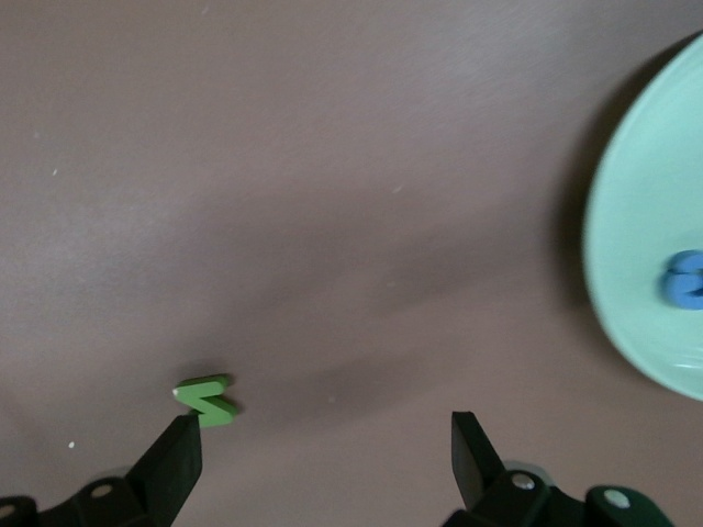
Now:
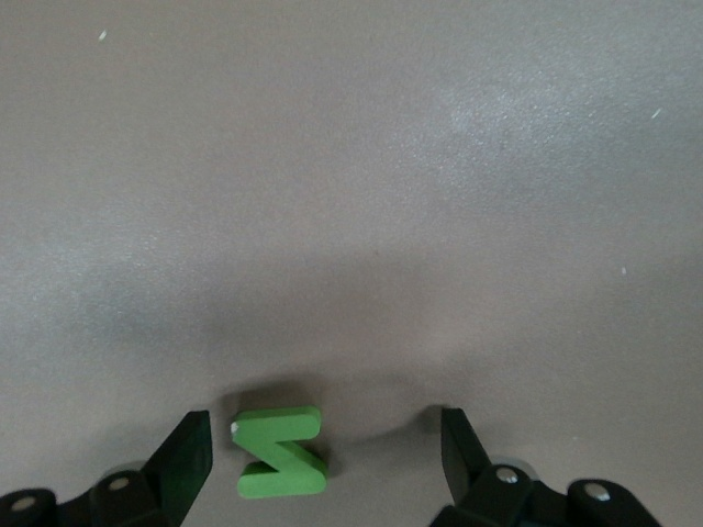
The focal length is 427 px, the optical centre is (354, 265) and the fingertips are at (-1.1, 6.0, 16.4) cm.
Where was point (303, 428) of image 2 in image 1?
[214, 389]
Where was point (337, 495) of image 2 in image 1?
[244, 425]
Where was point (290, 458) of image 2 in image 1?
[209, 405]
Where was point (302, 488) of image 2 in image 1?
[217, 421]
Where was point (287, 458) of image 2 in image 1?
[207, 405]
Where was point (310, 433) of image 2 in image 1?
[218, 391]
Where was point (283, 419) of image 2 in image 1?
[203, 385]
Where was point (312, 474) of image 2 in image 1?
[222, 414]
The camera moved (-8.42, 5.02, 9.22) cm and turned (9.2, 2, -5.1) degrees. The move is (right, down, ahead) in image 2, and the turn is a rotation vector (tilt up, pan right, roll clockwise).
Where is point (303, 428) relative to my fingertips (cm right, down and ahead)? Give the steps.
Match in image 1: (214, 389)
Lens distortion: small
Without the rotation = (214, 389) rotated by (-9.2, -2, 5.1) degrees = (174, 455)
Shift in x = 174 - 303 = -129 px
Pixels from centre = 174 - 354 = -180 px
Depth = (focal length * move right - pixels from centre * move ahead) / shift = (427 * (-8.42) - (-180) * 9.22) / (-129) = (-3595.34 - (-1659.6)) / (-129) = -1935.74 / (-129) = 15.0 cm
Right of the camera = (x - centre x) * depth / focal length = (303 - 354) * 15.0 / 427 = -1.8 cm
Down from the camera = (y - centre y) * depth / focal length = (428 - 265) * 15.0 / 427 = 5.7 cm
Offset = (right, down, depth) - fingertips = (-1.8, 5.7, 15.0) - (-1.1, 6.0, 16.4) = (-0.7, -0.3, -1.4) cm
Between the fingers? yes
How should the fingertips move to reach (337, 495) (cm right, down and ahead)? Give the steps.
Match in image 1: (244, 425)
Lens distortion: small
Without the rotation = (244, 425) rotated by (-9.2, -2, 5.1) degrees = (201, 499)
Shift in x = 201 - 337 = -136 px
Pixels from centre = 201 - 354 = -153 px
Depth = (focal length * move right - pixels from centre * move ahead) / shift = (427 * (-8.42) - (-153) * 9.22) / (-136) = (-3595.34 - (-1410.66)) / (-136) = -2184.68 / (-136) = 16.1 cm
Right of the camera = (x - centre x) * depth / focal length = (337 - 354) * 16.1 / 427 = -0.6 cm
Down from the camera = (y - centre y) * depth / focal length = (495 - 265) * 16.1 / 427 = 8.7 cm
Offset = (right, down, depth) - fingertips = (-0.6, 8.7, 16.1) - (-1.1, 6.0, 16.4) = (0.5, 2.7, -0.3) cm
Between the fingers? no
